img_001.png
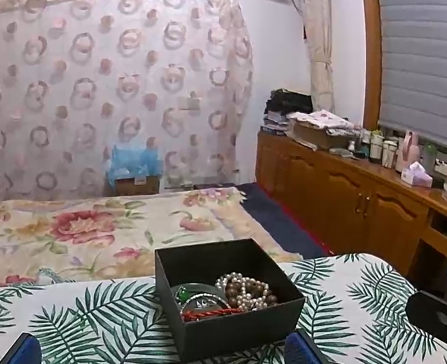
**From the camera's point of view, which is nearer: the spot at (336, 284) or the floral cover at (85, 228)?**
spot at (336, 284)

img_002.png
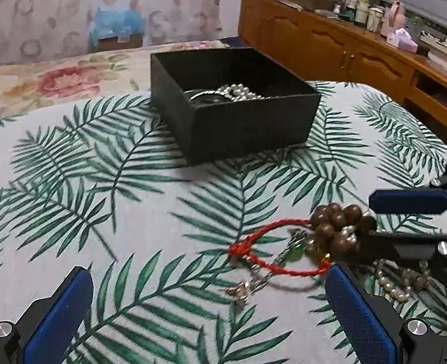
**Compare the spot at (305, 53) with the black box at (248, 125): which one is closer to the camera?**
black box at (248, 125)

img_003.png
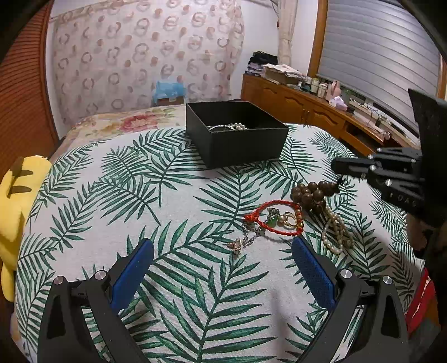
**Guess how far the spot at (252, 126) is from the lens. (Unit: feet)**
1.0

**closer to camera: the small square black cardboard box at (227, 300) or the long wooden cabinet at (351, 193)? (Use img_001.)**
small square black cardboard box

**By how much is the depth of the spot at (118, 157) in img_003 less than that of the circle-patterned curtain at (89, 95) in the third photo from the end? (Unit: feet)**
5.3

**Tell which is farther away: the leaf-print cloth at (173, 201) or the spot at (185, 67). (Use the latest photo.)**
spot at (185, 67)

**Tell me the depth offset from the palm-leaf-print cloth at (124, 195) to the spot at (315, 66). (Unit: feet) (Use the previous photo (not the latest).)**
4.5

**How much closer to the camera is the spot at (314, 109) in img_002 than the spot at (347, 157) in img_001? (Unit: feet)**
4.7

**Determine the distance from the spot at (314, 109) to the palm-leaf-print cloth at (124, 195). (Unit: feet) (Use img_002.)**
0.6

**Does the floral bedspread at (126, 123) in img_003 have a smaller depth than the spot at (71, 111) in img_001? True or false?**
True.

